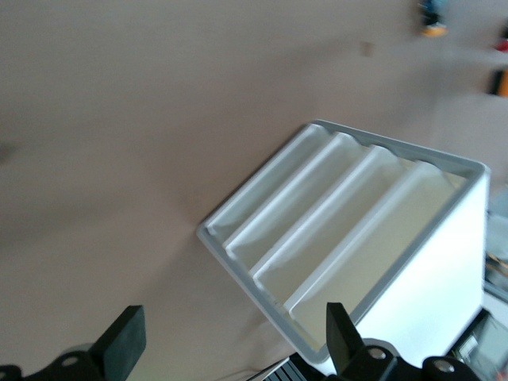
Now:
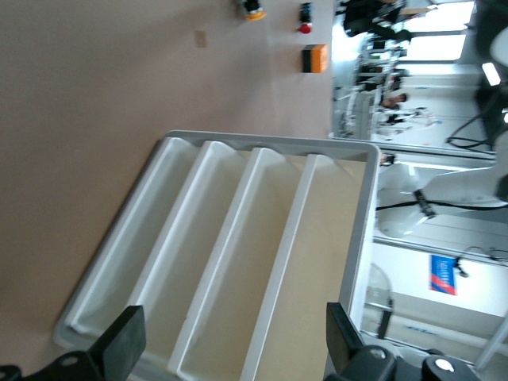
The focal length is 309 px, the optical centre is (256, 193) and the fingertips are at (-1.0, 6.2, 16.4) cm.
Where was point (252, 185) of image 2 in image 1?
[361, 174]
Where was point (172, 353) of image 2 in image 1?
[253, 266]
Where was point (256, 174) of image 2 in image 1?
[369, 167]
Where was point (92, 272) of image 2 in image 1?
[228, 201]
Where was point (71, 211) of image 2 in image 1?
[230, 156]
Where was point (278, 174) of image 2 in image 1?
[390, 172]
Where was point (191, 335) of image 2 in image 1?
[270, 260]
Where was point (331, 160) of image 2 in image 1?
[438, 170]
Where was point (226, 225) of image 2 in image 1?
[325, 195]
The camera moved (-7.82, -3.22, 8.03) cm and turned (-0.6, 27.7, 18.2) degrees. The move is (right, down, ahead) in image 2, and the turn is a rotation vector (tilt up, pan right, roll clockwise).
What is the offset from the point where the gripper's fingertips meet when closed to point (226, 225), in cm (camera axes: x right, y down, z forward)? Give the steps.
Same point in image 1: (325, 195)
Lens distortion: small
Without the rotation = (325, 195) rotated by (0.6, -27.7, -18.2) degrees = (172, 194)
Parallax in x = 172 - 226 = -54 px
Pixels from centre = 172 - 256 = -84 px
Depth = (focal length * move right - pixels from centre * move ahead) / parallax = (309 * (-7.82) - (-84) * 8.03) / (-54) = (-2416.38 - (-674.52)) / (-54) = -1741.86 / (-54) = 32.3 cm
Right of the camera = (x - centre x) * depth / focal length = (226 - 256) * 32.3 / 309 = -3.1 cm
Down from the camera = (y - centre y) * depth / focal length = (225 - 193) * 32.3 / 309 = 3.3 cm
Offset = (right, down, depth) - fingertips = (-3.1, 3.3, 32.3) - (-1.0, 6.2, 16.4) = (-2.1, -2.9, 15.9) cm
Between the fingers? no
